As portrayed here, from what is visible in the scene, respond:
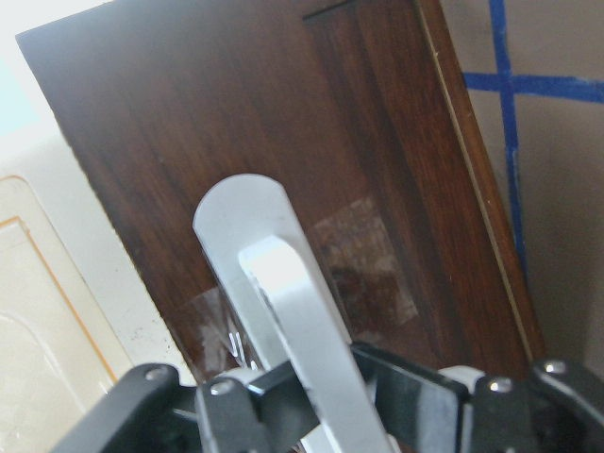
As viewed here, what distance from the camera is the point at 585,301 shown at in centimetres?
24.2

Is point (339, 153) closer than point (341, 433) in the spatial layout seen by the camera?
No

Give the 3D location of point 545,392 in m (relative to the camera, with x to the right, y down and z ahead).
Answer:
(0.054, 0.039, 0.102)

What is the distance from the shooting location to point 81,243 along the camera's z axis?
0.727 feet

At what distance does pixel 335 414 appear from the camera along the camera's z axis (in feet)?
0.407

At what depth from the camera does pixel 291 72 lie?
0.228 m

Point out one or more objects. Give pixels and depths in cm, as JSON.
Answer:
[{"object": "handle", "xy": [284, 312], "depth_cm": 12.5}]

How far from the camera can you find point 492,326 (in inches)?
11.09

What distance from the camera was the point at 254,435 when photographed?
0.088 metres

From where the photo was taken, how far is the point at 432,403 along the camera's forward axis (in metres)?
0.112

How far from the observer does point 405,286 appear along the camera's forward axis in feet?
0.863

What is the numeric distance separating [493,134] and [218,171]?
0.503 ft

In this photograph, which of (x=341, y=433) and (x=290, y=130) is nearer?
(x=341, y=433)

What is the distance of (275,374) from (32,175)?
0.166 m

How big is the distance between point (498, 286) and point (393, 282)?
0.236ft

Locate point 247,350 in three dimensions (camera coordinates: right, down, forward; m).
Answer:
(-0.034, 0.069, 0.242)

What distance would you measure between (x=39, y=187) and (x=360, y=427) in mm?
186

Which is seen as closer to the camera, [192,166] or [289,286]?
[289,286]
